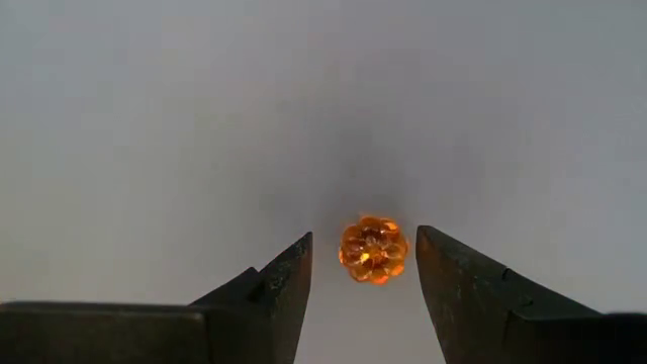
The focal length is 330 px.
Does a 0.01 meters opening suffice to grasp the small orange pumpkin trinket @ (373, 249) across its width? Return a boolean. False
